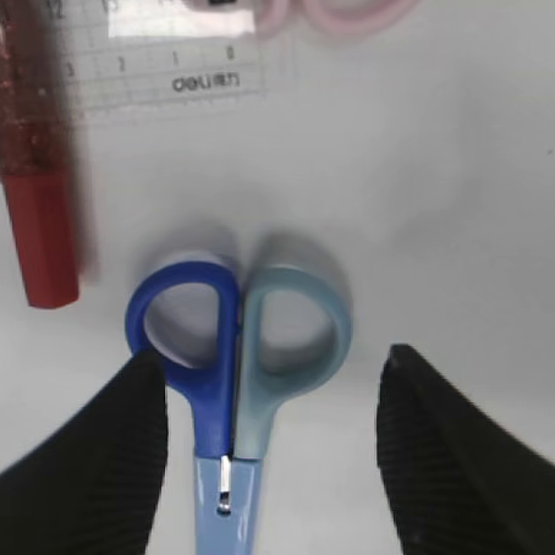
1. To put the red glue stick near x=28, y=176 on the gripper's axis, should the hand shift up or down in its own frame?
Move the gripper up.
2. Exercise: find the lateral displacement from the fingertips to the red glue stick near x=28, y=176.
It's 0.049 meters left.
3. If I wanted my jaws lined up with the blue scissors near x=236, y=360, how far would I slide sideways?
Maybe 0.007 meters left.
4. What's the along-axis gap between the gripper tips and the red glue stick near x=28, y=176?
The red glue stick near x=28, y=176: 0.019 meters.
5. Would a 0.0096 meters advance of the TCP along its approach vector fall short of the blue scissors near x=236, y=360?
Yes
